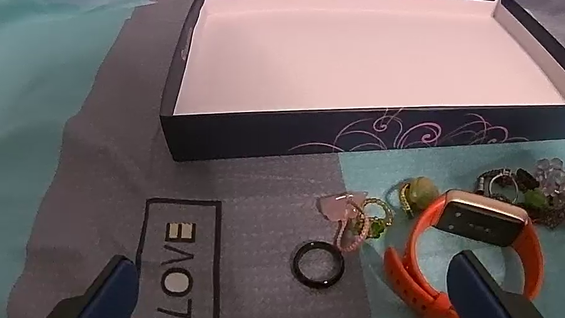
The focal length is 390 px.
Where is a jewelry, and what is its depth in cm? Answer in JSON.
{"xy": [331, 280], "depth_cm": 15.7}
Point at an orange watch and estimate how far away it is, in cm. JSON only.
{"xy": [467, 215], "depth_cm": 16.1}
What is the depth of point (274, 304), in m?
0.15
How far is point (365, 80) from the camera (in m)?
0.26
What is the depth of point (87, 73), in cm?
27.0
